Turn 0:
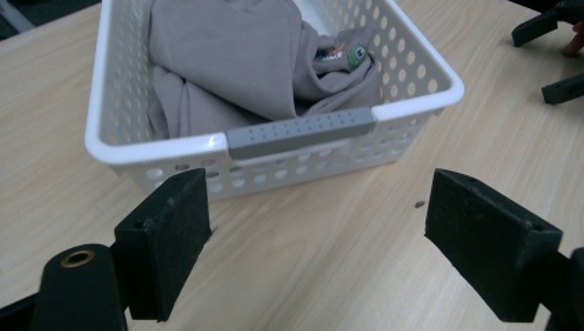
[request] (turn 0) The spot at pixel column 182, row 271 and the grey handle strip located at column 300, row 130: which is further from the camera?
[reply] the grey handle strip located at column 300, row 130
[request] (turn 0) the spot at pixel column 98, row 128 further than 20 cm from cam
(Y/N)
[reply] N
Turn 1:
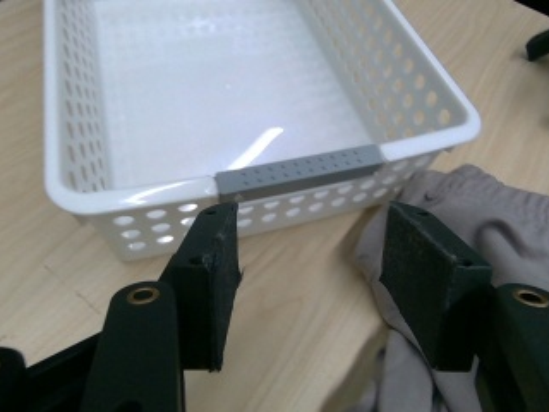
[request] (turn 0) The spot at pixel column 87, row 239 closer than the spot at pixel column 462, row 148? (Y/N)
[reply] Y
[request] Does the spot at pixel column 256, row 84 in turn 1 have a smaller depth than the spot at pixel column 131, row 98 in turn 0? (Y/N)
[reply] N
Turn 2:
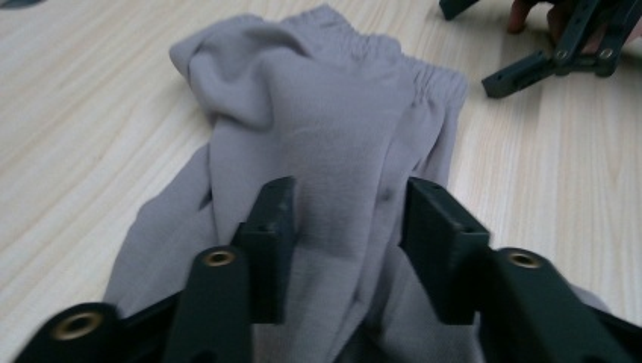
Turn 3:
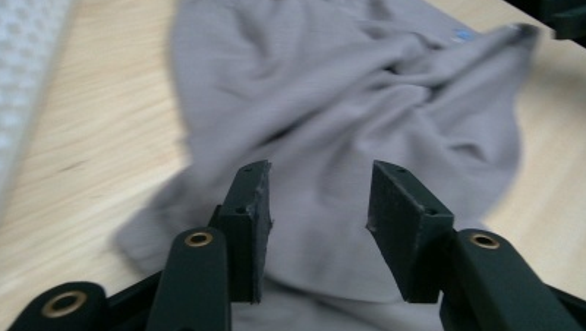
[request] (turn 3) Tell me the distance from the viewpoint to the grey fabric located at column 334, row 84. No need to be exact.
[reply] 25 cm
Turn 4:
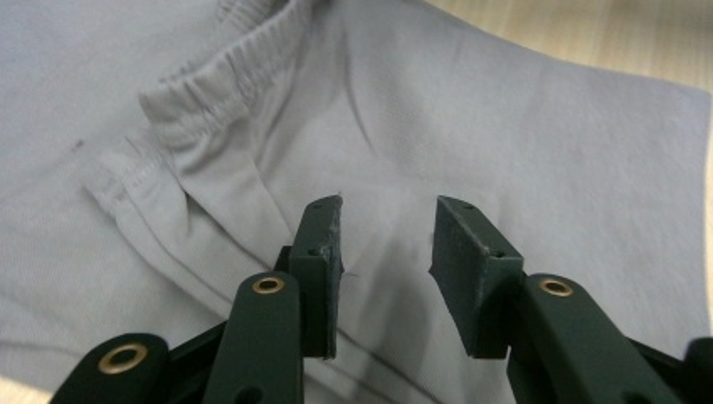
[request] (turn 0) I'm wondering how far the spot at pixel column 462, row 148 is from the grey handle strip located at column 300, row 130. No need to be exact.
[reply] 18 cm
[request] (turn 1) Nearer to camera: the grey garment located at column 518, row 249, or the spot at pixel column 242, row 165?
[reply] the grey garment located at column 518, row 249
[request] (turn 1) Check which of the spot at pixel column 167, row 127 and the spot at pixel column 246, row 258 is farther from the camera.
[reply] the spot at pixel column 167, row 127
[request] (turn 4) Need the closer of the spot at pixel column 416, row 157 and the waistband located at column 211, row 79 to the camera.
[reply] the waistband located at column 211, row 79
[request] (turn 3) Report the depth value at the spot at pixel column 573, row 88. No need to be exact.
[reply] 35 cm
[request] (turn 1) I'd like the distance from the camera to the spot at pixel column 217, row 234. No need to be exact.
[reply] 9 cm
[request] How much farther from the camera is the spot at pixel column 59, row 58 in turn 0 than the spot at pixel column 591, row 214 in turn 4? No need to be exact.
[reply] 14 cm
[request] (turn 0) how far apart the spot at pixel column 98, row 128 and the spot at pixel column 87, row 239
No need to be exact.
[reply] 9 cm
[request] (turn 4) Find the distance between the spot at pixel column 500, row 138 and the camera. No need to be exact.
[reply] 17 cm
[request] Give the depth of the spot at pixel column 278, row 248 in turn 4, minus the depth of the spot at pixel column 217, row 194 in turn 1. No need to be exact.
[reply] -4 cm
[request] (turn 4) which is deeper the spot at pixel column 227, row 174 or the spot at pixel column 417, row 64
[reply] the spot at pixel column 417, row 64
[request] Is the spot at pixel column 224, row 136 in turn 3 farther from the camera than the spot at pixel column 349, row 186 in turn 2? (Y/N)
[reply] Y
